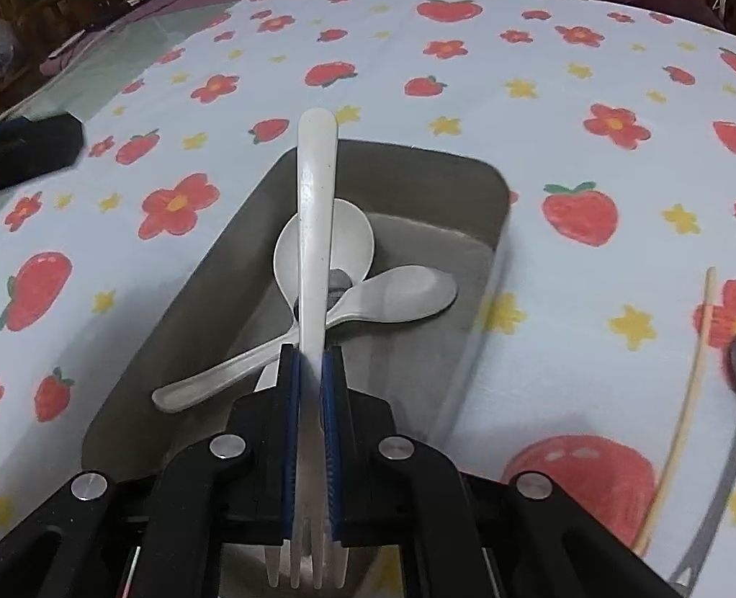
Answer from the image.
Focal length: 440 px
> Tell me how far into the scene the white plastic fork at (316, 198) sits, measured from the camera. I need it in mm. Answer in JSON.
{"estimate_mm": 131}
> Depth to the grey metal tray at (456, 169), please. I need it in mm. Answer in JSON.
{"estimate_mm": 208}
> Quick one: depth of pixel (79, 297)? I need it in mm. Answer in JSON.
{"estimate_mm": 266}
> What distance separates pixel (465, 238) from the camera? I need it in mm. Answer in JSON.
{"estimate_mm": 239}
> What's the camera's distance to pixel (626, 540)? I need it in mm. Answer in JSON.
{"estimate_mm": 144}
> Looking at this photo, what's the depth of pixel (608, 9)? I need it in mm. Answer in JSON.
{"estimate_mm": 409}
